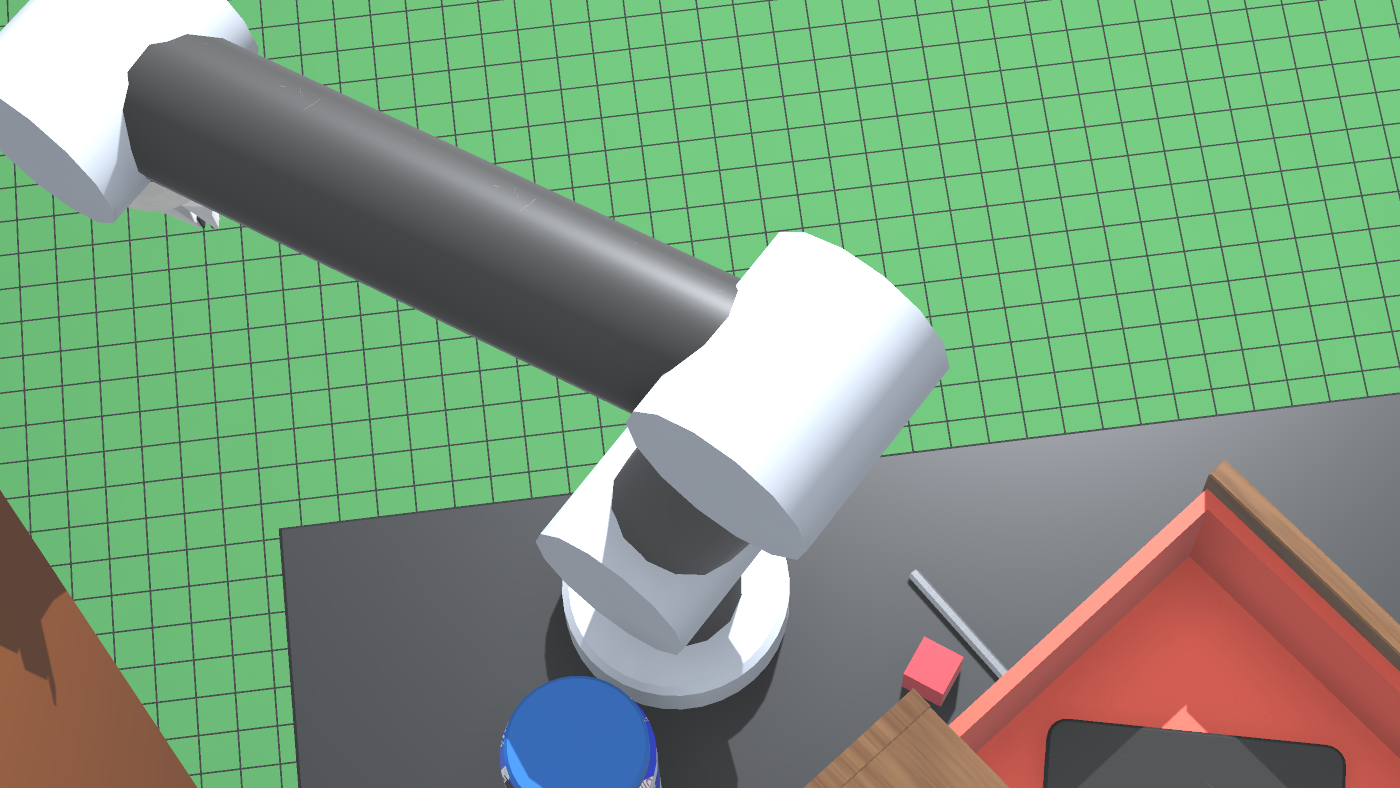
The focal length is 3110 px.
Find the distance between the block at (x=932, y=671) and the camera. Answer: approximately 1.74 meters
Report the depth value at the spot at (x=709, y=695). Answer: approximately 1.75 meters
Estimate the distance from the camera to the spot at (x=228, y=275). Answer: approximately 2.76 meters
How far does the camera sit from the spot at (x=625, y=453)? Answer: approximately 1.63 meters
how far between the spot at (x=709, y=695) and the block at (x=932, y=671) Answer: approximately 0.13 meters
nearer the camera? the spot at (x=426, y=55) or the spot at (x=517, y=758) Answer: the spot at (x=517, y=758)
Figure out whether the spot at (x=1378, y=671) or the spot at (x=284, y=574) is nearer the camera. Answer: the spot at (x=1378, y=671)
